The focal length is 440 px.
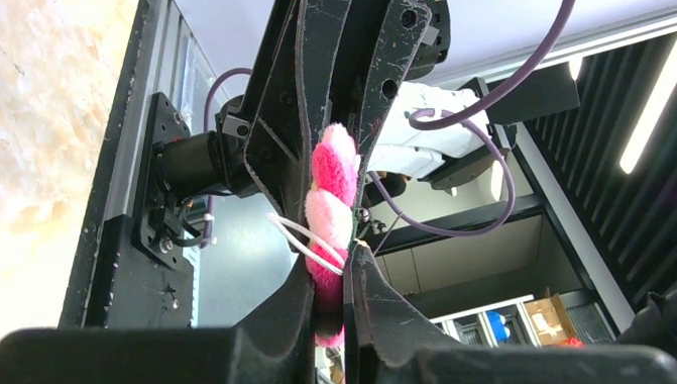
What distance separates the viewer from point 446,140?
0.46m

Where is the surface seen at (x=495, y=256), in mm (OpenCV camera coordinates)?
(1520, 620, 4202)

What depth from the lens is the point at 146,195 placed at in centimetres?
39.6

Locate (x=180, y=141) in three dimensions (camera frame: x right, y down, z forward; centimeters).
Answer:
(-15.8, -5.0, 43.4)

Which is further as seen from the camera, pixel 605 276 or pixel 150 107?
pixel 605 276

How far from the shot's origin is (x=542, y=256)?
4.14m

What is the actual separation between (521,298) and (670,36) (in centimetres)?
214.8

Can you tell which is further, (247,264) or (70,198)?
(247,264)

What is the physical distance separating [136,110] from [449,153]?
33.3cm

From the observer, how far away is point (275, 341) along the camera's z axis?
0.242 ft

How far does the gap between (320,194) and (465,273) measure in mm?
4314

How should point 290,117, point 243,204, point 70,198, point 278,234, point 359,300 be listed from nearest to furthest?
1. point 359,300
2. point 290,117
3. point 70,198
4. point 243,204
5. point 278,234

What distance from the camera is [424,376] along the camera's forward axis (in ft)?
0.13

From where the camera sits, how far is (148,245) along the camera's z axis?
374 millimetres

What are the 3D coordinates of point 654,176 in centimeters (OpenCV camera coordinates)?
(233.2, -11.5, 319.7)

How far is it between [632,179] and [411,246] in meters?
1.94

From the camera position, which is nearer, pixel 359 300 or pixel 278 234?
pixel 359 300

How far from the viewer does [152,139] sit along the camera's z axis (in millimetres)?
436

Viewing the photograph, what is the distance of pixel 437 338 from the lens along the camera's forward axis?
0.08 metres

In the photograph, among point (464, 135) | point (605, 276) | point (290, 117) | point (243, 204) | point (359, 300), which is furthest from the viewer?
point (605, 276)

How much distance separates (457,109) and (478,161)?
77 millimetres

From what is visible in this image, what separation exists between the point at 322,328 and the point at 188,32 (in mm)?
641

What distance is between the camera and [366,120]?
0.19 metres
